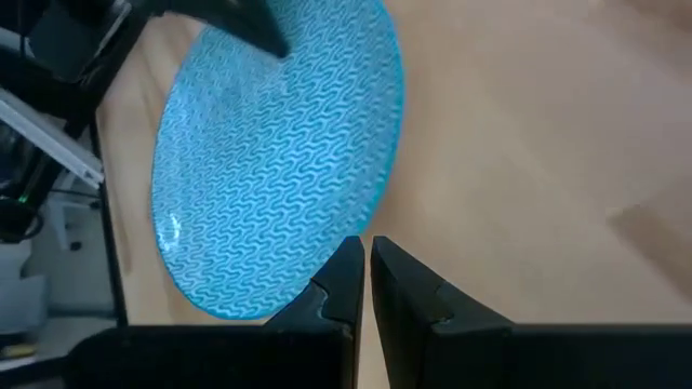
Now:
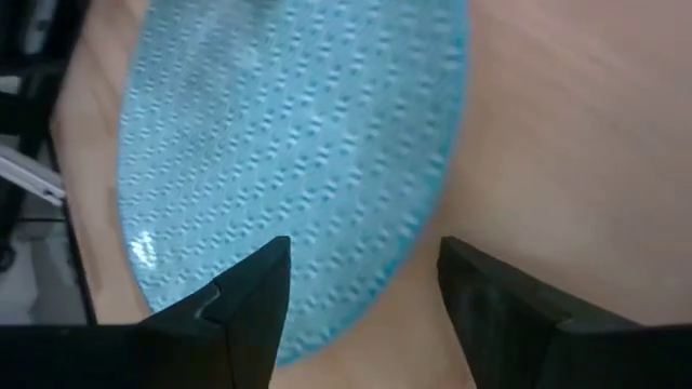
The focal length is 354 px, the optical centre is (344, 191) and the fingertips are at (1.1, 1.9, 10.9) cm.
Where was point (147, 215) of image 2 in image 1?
[176, 212]
